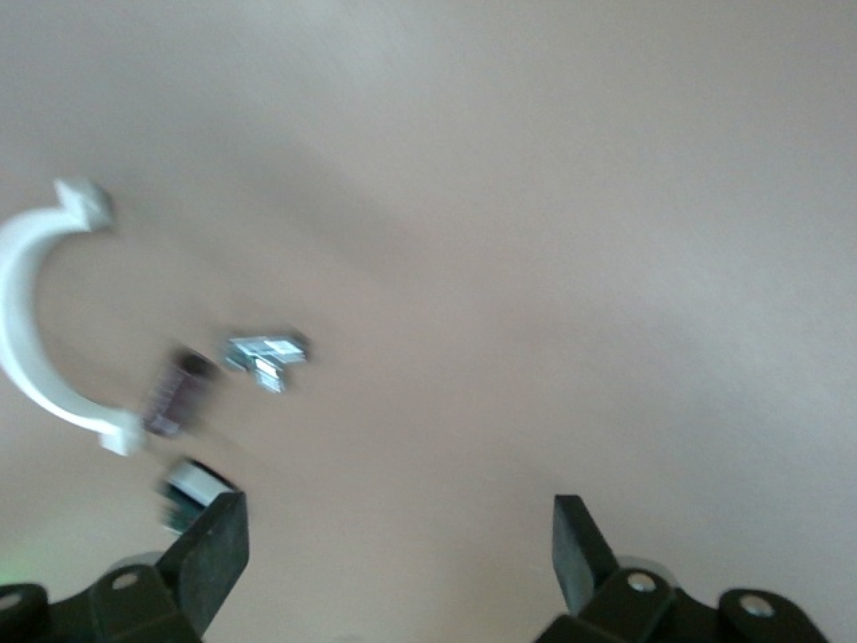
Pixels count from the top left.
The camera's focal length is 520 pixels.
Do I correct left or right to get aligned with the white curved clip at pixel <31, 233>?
Left.
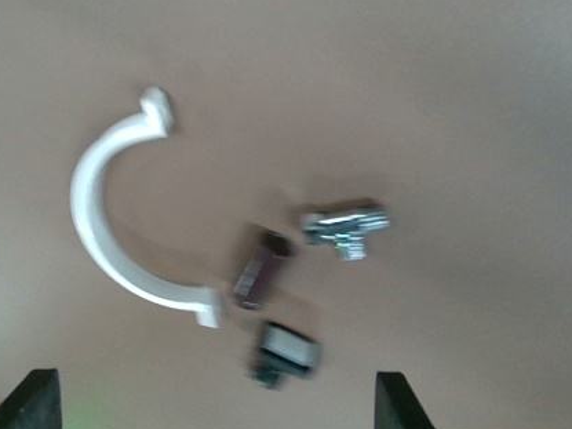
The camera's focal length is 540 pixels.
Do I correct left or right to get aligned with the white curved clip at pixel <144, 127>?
Left.
